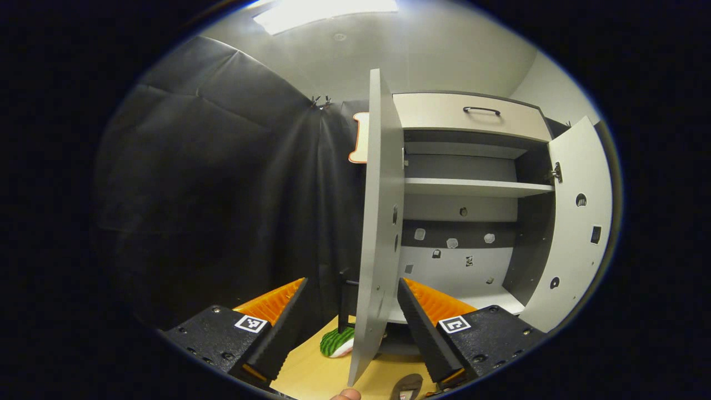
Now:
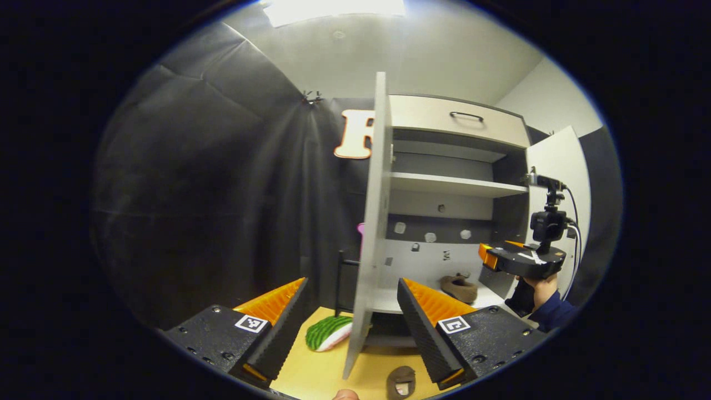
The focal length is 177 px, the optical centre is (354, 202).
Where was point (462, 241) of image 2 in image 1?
[486, 245]
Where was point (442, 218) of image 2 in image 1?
[465, 222]
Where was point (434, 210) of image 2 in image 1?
[455, 214]
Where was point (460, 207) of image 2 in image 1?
[483, 210]
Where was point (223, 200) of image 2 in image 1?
[235, 213]
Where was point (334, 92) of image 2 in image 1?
[343, 95]
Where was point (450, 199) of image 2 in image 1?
[472, 202]
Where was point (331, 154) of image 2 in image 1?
[346, 160]
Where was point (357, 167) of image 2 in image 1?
hidden
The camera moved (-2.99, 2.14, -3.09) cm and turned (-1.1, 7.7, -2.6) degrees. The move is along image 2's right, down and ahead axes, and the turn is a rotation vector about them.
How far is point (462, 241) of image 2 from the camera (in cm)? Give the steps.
In image 1: (486, 245)
Lens distortion: too large to triangulate
Depth by eye ≈ 71.3 cm
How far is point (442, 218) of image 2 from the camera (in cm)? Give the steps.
In image 1: (465, 222)
Lens distortion: too large to triangulate
Depth by eye ≈ 75.0 cm
